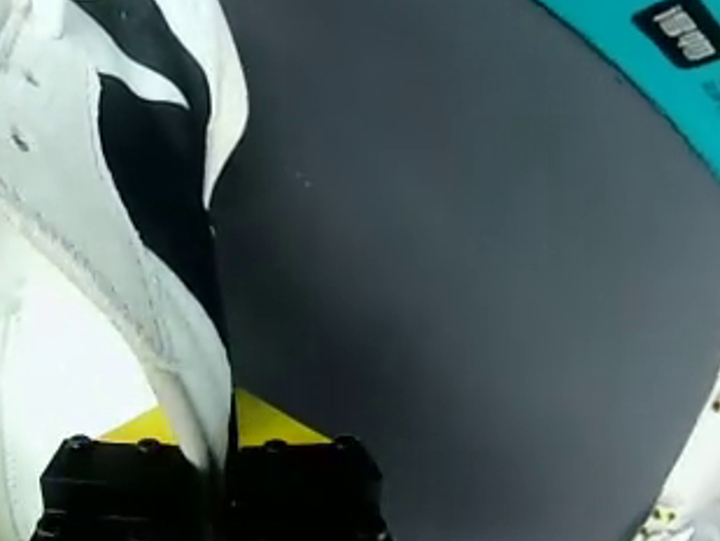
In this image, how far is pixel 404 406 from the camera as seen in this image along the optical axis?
29.0 centimetres

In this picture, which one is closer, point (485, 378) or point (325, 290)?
point (325, 290)

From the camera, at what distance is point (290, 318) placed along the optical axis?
0.869 feet

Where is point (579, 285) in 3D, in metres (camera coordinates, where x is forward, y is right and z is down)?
(0.313, 0.151, 0.013)

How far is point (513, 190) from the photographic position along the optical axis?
29.0 centimetres

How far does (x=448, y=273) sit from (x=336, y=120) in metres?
0.107

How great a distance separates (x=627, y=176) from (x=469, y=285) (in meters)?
0.152

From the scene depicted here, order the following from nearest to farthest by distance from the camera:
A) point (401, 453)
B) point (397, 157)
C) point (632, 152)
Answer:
point (397, 157) < point (401, 453) < point (632, 152)

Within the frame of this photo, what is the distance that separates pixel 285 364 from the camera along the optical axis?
26.8cm

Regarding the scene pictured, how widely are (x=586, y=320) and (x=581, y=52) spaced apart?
0.178 m

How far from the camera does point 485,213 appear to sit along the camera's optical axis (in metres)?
0.287

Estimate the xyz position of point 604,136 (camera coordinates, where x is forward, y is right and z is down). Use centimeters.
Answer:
(30.7, 17.7, -8.4)

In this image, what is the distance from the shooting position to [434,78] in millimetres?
269

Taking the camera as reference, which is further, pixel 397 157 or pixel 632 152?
pixel 632 152

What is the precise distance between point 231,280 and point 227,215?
0.114 ft

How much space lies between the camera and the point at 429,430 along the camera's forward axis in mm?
297

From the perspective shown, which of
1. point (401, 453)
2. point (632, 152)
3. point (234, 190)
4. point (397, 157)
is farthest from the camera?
point (632, 152)

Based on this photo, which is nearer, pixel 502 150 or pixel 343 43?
pixel 343 43

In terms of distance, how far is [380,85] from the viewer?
26.2cm

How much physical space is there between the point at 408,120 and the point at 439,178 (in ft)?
0.120

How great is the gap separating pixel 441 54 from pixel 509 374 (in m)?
0.198

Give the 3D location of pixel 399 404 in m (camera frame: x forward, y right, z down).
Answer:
(0.289, 0.026, 0.079)

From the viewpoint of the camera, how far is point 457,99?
27.4cm
